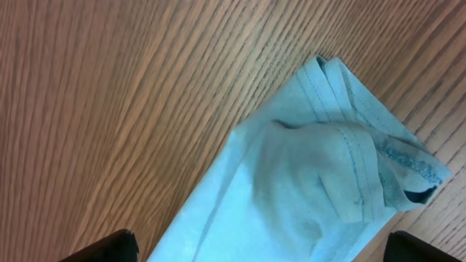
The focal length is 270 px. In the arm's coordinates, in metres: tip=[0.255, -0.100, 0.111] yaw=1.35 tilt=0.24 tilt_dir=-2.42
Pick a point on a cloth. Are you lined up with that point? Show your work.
Cloth: at (322, 165)
Going straight down, the gripper lands at: (286, 164)
Offset right in the image ≈ 0.022 m
Offset up in the image ≈ 0.005 m
Image right, in the arm's axes = (cos(yaw), sin(yaw)) = (cos(1.35), sin(1.35)) = (0.219, 0.976)
Image up, in the arm's axes = (-sin(yaw), cos(yaw)) = (-0.976, 0.219)
Move = offset right × image right + offset up × image up = 0.022 × (0.219, 0.976) + 0.005 × (-0.976, 0.219) = (0.000, 0.023) m
Target = tip + move = (0.255, -0.100) + (0.000, 0.023) = (0.255, -0.077) m
Distance to move = √(0.000² + 0.023²) = 0.023 m
Lined up (within 0.02 m)? 0.023 ≥ 0.02, so no
